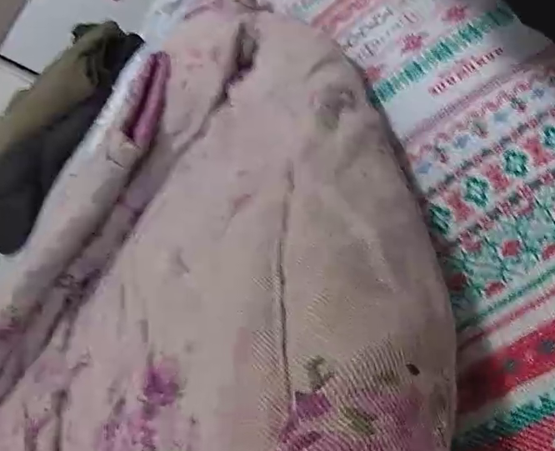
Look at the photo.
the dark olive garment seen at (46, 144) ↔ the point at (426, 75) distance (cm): 98
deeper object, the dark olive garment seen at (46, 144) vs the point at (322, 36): dark olive garment seen at (46, 144)
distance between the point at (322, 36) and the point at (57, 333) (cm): 32
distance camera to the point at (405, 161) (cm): 23
